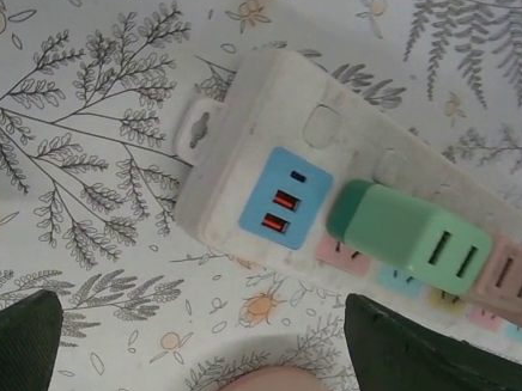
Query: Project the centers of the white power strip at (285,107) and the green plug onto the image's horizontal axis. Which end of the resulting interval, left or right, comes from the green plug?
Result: right
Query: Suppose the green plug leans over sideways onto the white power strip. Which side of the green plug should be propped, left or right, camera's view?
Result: left
